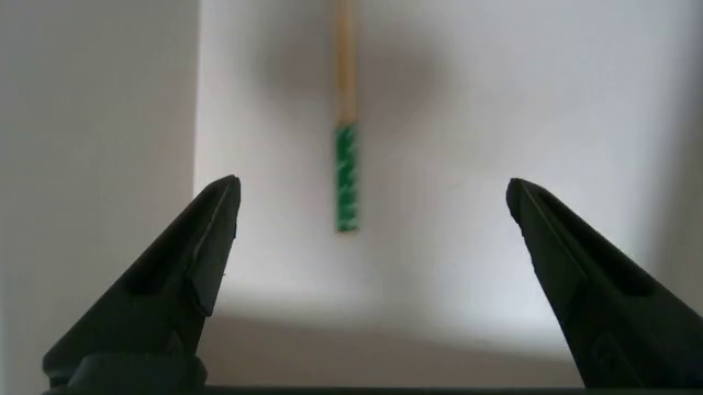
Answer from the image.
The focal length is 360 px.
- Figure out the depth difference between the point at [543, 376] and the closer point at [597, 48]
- ~2.1 inches
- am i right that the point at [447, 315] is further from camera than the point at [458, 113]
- Yes
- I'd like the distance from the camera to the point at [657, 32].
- ~7.5 inches
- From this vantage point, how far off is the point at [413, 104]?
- ~8.6 inches
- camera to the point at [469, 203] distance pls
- ~8.9 inches
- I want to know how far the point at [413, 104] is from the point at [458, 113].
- ~1.1 inches
